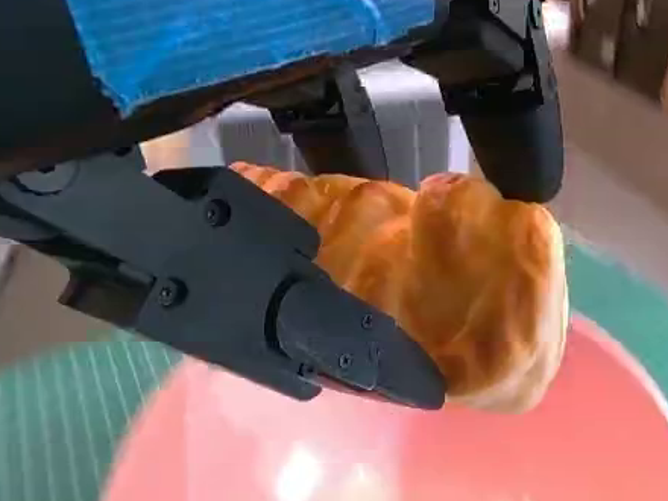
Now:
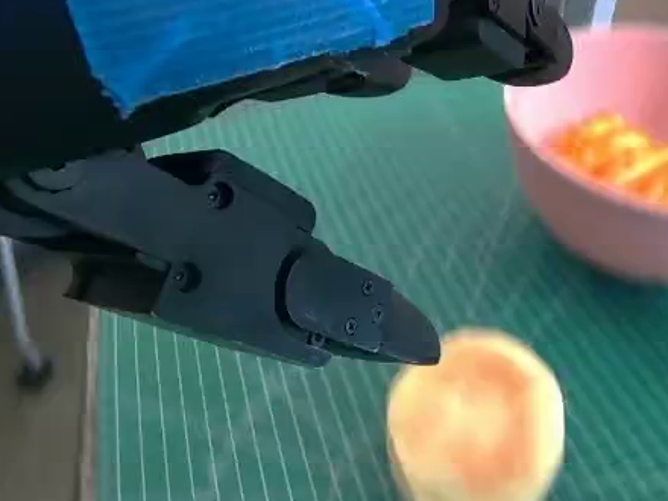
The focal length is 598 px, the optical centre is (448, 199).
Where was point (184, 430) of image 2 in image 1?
out of view
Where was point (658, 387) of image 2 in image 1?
out of view
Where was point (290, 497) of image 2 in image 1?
out of view
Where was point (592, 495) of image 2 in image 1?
out of view
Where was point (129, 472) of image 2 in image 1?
out of view
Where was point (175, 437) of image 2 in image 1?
out of view
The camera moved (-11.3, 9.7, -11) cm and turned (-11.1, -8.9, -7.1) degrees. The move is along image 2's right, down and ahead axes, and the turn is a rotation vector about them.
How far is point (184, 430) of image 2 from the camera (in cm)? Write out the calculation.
Same point in image 1: out of view, so can't triangulate
Depth ≈ 27.3 cm
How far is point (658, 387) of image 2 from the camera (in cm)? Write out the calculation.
Same point in image 1: out of view, so can't triangulate
Depth ≈ 30.5 cm
